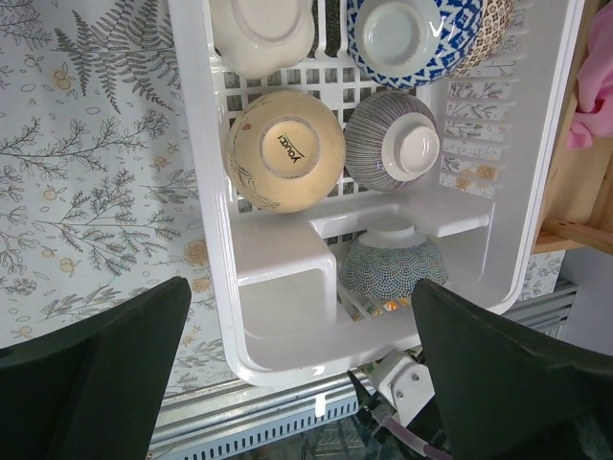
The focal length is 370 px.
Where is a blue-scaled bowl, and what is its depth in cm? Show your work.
Location: (407, 43)
Endpoints: (349, 44), (472, 44)
Size in pixels = 472 - 349 = 123 px
True size ≈ 10.2 cm
Distance from the camera = focal length * true size / size in pixels = 370 * 10.2 / 123 = 30.7 cm
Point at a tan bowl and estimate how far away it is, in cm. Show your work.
Location: (283, 158)
Endpoints: (247, 200), (323, 105)
Size in pixels = sqrt((323 - 247)^2 + (200 - 105)^2) = 122 px
True size ≈ 10.7 cm
Distance from the camera = focal length * true size / size in pixels = 370 * 10.7 / 122 = 32.5 cm
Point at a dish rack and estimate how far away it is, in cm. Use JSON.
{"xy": [290, 331], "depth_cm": 34.4}
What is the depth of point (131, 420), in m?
0.10
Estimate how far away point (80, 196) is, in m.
0.33
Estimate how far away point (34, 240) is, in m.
0.33
